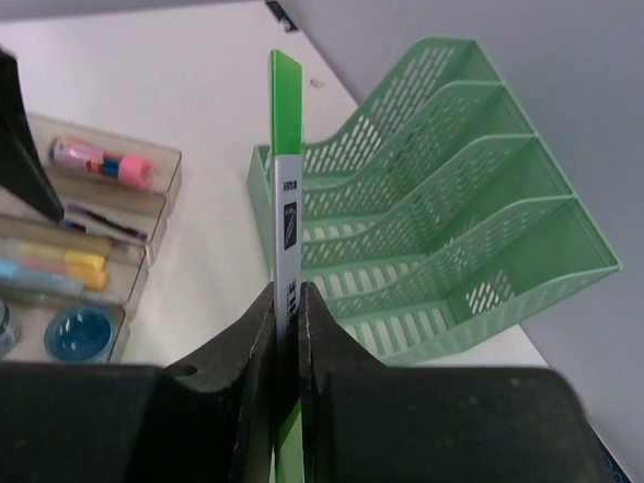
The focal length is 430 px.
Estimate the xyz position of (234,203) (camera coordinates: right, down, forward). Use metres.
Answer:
(-0.132, -0.058, 0.648)

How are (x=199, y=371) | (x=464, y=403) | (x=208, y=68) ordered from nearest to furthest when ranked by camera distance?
(x=464, y=403), (x=199, y=371), (x=208, y=68)

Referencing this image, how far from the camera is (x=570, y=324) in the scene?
611 millimetres

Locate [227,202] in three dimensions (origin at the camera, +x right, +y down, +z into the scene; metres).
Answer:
(-0.143, -0.060, 0.645)

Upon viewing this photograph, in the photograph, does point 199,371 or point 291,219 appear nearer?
point 199,371

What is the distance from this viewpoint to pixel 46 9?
75.7 centimetres

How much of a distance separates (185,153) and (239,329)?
24.56 inches

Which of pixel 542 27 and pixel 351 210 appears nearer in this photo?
pixel 542 27

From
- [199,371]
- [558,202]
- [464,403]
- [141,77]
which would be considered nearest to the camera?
[464,403]

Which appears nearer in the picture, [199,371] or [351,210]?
[199,371]

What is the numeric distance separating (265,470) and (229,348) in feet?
0.139

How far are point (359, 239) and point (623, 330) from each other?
35.6 centimetres

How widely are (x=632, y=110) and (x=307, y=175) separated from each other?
426 millimetres

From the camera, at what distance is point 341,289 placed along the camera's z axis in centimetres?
62.0

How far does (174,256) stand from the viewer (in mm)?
577

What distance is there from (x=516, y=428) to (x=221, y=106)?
77.4 cm

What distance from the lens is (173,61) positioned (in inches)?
30.09

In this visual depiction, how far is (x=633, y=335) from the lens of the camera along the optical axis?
0.543 m

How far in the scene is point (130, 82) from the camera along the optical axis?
713mm

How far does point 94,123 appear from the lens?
65.3cm

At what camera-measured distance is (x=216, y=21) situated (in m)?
0.855

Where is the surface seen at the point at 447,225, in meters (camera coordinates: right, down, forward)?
(0.180, -0.024, 0.620)

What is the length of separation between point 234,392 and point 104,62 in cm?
81.6
